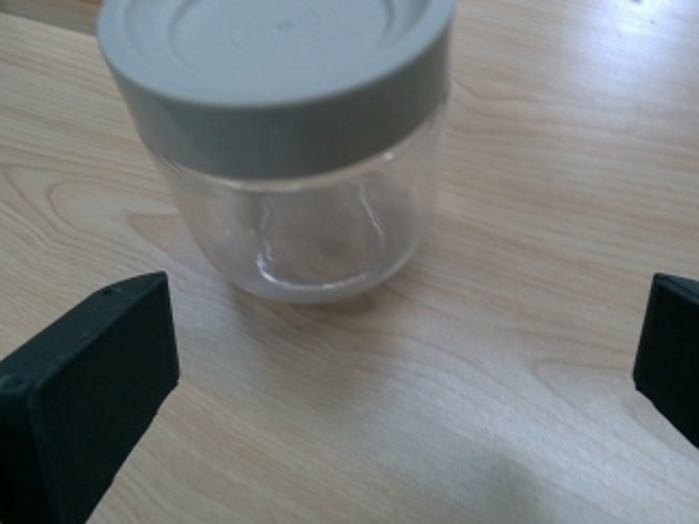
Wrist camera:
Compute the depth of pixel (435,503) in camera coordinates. 0.125m
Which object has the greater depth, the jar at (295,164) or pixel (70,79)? Pixel (70,79)
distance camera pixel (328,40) 0.107m
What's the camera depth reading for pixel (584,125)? 0.201m
